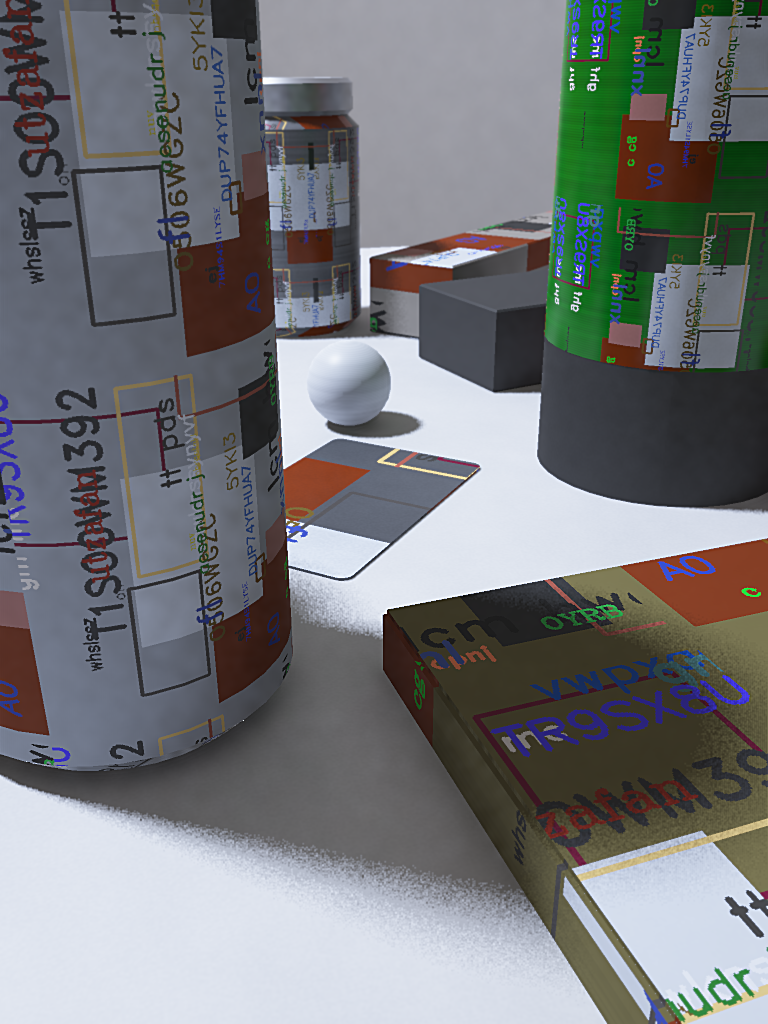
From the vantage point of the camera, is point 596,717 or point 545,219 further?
point 545,219

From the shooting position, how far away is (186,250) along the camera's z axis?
5.48 inches

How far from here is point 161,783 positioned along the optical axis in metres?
0.170

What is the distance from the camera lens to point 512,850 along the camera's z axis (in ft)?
0.489

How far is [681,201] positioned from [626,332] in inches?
1.42

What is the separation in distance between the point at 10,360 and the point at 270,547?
0.057 meters

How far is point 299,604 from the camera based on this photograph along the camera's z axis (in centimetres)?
22.7

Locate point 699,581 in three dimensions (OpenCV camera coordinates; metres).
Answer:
(0.068, 0.015, 0.206)

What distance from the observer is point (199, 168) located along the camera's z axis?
5.40 inches

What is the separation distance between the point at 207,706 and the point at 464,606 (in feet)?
0.187

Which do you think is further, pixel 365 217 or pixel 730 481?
pixel 365 217

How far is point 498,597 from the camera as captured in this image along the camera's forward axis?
0.658 ft

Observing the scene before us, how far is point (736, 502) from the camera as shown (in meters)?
0.279

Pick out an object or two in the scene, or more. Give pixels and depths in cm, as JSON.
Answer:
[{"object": "card", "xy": [360, 502], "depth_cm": 27.9}]

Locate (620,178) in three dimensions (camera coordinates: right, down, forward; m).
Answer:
(0.061, -0.086, 0.248)

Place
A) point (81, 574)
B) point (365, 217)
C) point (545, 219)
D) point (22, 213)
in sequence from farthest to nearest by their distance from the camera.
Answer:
point (365, 217) > point (545, 219) > point (81, 574) > point (22, 213)

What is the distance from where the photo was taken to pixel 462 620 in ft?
0.631

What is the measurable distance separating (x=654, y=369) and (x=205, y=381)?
0.153 metres
